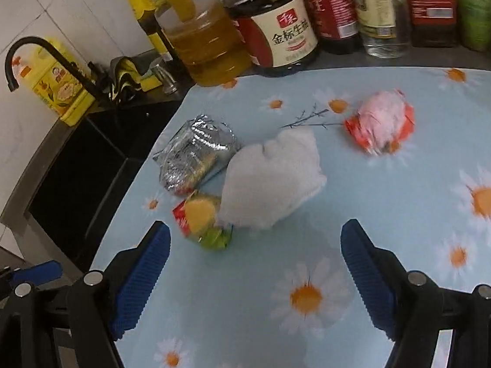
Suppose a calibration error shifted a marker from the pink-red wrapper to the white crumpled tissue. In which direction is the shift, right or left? left
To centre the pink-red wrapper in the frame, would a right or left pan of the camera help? right
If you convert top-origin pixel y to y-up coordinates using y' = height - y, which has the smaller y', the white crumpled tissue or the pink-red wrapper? the white crumpled tissue
